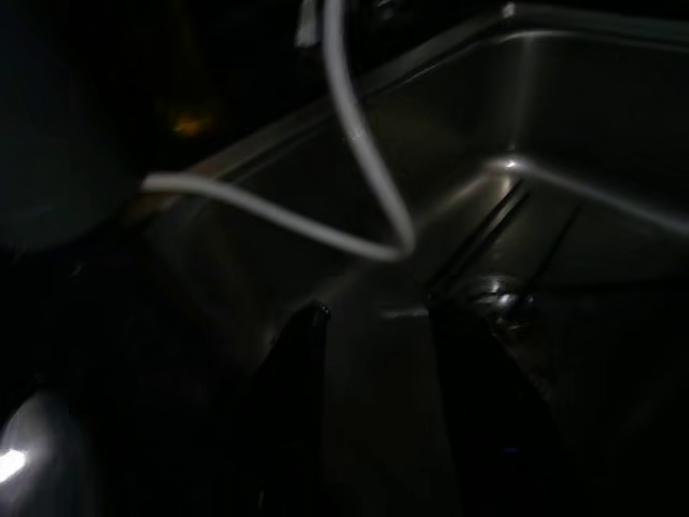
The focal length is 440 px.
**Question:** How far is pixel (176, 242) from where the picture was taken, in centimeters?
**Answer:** 31.6 centimeters

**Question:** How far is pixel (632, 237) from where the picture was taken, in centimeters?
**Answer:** 49.4 centimeters

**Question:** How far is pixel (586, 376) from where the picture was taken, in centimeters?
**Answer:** 39.3 centimeters

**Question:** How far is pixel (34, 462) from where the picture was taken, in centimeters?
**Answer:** 15.1 centimeters

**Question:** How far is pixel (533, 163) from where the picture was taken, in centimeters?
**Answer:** 56.9 centimeters

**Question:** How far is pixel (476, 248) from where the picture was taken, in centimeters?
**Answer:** 51.7 centimeters

